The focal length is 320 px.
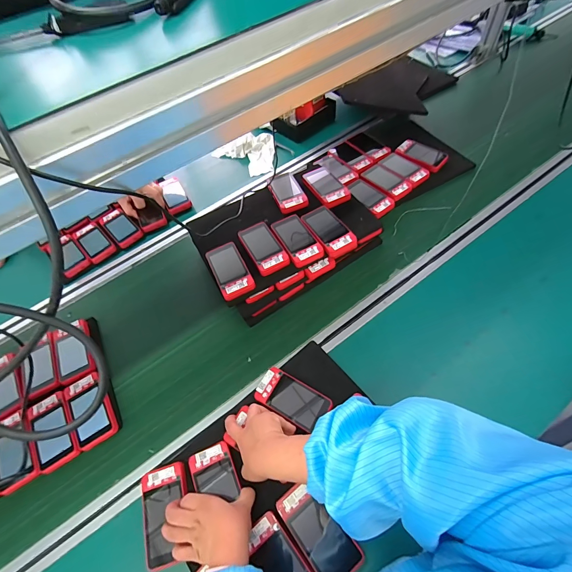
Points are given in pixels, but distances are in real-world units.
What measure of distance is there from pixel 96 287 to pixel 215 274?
31.3cm

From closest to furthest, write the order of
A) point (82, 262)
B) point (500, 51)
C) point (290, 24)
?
point (290, 24)
point (82, 262)
point (500, 51)

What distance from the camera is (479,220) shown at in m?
0.697

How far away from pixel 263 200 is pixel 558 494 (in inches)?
25.69

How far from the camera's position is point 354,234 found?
0.613 metres

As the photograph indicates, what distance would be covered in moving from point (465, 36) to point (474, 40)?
5.5 cm

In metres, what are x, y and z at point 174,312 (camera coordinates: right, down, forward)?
(-0.282, 0.067, 0.801)

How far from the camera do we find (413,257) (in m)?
0.668

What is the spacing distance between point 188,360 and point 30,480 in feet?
0.975

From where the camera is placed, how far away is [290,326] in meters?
0.634

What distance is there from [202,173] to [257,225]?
35.6 centimetres

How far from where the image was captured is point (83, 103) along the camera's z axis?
0.168m

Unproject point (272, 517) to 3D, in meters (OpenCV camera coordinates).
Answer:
(-0.019, 0.322, 0.441)

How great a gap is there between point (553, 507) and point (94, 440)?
1.987 ft

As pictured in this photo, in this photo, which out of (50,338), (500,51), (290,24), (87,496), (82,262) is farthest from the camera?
(500,51)

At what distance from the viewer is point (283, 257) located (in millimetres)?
599

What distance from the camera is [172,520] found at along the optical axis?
418mm

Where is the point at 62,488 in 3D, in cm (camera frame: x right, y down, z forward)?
(-36.6, 33.2, 52.0)

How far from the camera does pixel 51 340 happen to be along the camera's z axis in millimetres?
621

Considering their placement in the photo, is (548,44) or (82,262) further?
(548,44)

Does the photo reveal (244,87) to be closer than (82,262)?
Yes

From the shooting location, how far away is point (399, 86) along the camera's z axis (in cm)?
91.9
